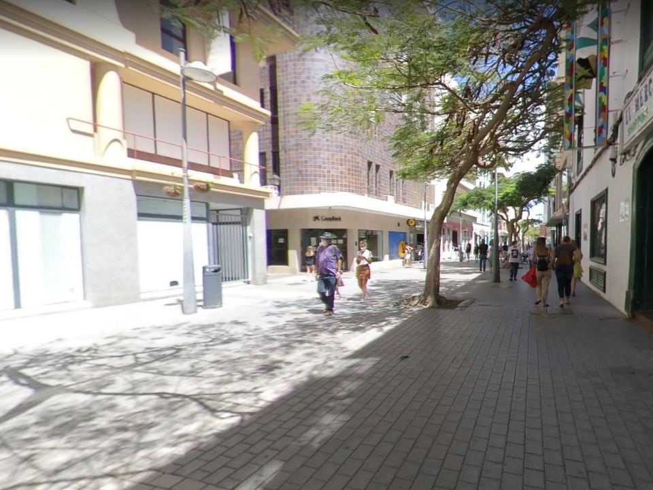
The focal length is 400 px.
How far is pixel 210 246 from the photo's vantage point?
47.2 ft

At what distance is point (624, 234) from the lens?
27.8 feet

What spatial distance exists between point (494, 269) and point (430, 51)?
10.6 meters

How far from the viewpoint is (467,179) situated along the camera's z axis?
53.1 ft

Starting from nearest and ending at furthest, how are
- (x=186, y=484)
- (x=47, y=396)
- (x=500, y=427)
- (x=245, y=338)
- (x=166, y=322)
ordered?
(x=186, y=484) → (x=500, y=427) → (x=47, y=396) → (x=245, y=338) → (x=166, y=322)

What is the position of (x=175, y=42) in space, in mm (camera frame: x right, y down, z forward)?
(-4957, -6656, 13256)

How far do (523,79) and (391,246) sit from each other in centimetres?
2084

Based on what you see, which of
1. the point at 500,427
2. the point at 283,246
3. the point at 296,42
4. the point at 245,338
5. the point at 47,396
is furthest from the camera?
the point at 283,246

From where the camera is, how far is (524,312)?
920cm

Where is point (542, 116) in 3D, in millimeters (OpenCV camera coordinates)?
(6165, -3681, 11545)

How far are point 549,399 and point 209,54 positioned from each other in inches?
560

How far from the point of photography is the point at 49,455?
10.7 ft

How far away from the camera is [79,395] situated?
4.58m

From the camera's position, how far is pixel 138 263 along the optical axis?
37.7 feet

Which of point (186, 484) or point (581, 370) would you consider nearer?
point (186, 484)

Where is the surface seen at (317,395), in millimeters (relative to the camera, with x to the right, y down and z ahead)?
(-94, 1649, 4418)

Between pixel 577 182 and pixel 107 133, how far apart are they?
57.0 feet

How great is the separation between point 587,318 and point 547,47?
5.52 meters

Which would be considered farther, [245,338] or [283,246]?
[283,246]

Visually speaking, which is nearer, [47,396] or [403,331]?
[47,396]

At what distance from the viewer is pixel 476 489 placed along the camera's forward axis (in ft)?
8.87

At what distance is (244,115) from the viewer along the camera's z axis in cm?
1521

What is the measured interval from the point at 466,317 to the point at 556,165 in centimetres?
2863
